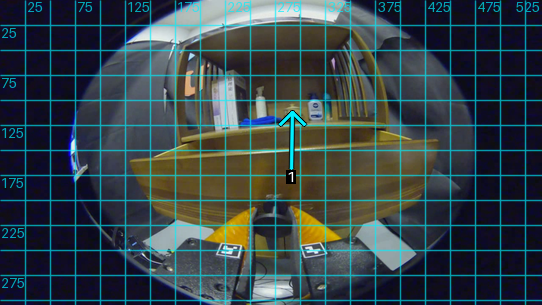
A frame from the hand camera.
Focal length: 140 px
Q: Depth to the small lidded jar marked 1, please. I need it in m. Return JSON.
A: {"result_m": 0.534}
